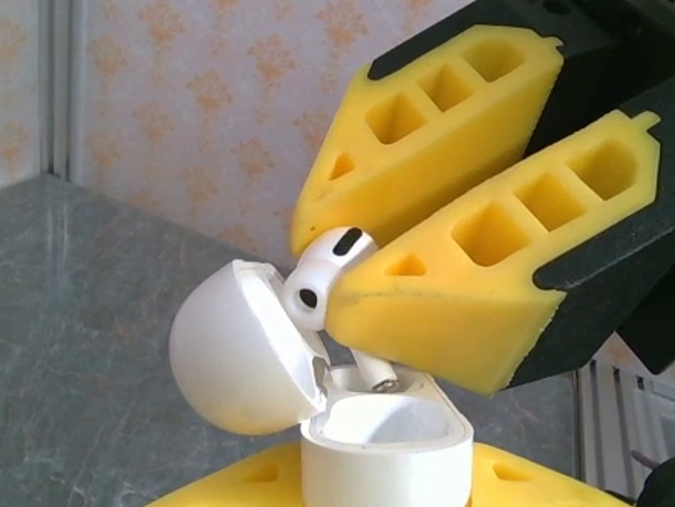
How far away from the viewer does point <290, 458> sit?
8.2cm
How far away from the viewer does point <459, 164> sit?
12.4cm
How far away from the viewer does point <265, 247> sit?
79.6cm
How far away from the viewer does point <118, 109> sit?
78.3cm
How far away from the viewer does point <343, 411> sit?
7.7cm
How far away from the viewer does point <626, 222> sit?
9.5cm
